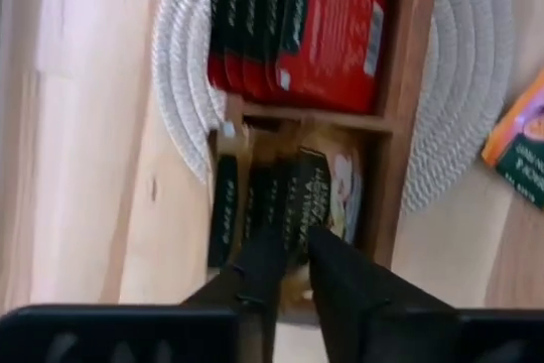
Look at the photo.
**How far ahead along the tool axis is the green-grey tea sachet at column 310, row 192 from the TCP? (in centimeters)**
1.1 cm.

